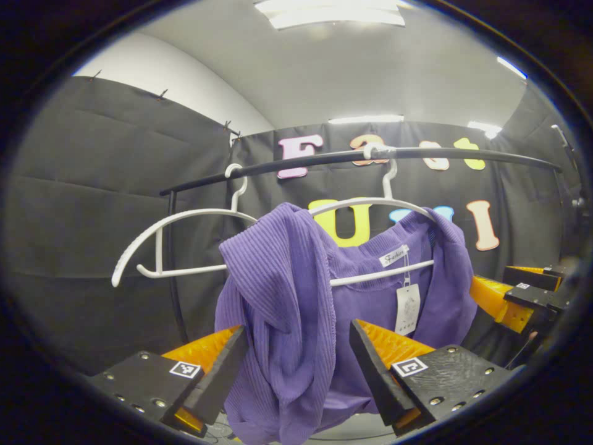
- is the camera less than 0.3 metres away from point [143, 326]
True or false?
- False
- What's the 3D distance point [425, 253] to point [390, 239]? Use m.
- The distance is about 0.071 metres.
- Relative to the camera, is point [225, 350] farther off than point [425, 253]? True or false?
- False
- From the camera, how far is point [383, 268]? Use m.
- Somewhere near 0.238 metres.
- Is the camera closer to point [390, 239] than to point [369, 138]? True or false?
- True
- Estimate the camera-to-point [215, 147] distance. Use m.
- Its depth is about 1.213 metres.
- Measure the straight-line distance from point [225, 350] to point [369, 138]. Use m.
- Estimated: 1.271 metres.
